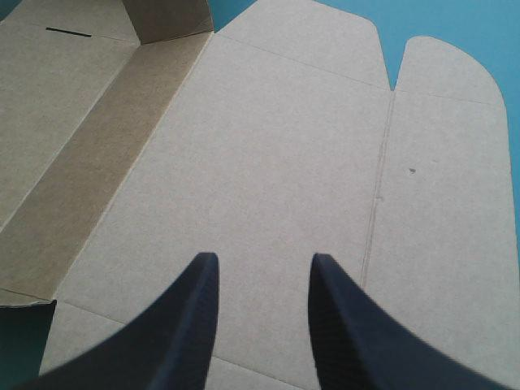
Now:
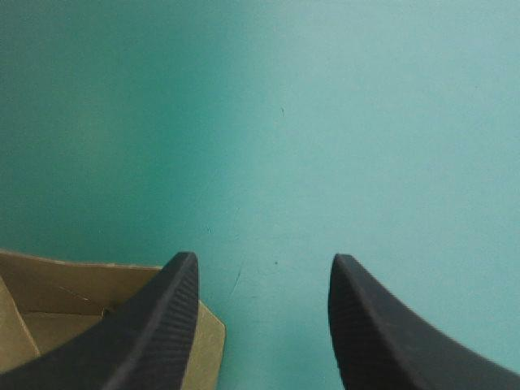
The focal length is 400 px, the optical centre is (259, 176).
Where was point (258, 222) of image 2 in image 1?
[261, 81]
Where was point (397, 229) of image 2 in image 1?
[403, 86]
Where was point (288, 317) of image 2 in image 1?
[293, 152]
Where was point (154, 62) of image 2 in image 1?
out of view
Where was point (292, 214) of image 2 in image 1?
[295, 75]
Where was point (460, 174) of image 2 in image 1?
[459, 47]
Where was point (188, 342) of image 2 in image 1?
on the gripper
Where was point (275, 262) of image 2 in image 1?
[279, 111]
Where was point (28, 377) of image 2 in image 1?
on the gripper
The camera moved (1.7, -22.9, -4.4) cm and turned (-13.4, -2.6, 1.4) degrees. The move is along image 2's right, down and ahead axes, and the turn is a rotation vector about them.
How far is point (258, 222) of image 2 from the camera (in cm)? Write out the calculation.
Match in image 1: (261, 81)
Lens distortion: small
With the camera's turn undone = (261, 81) rotated by (13.4, 2.6, -1.4) degrees = (276, -26)
Disparity in y = -26 - 222 = -248 px
Pixels from centre = -26 - 176 = -202 px
Depth = (focal length * move down - pixels from centre * move ahead) / disparity = (400 * (-22.9) - (-202) * (-4.4)) / (-248) = (-9160 - 888.8) / (-248) = -10048.8 / (-248) = 40.5 cm
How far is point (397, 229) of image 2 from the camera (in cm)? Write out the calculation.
Match in image 1: (403, 86)
Lens distortion: small
With the camera's turn undone = (403, 86) rotated by (13.4, 2.6, -1.4) degrees = (434, -27)
Disparity in y = -27 - 229 = -256 px
Pixels from centre = -27 - 176 = -203 px
Depth = (focal length * move down - pixels from centre * move ahead) / disparity = (400 * (-22.9) - (-203) * (-4.4)) / (-256) = (-9160 - 893.2) / (-256) = -10053.2 / (-256) = 39.3 cm
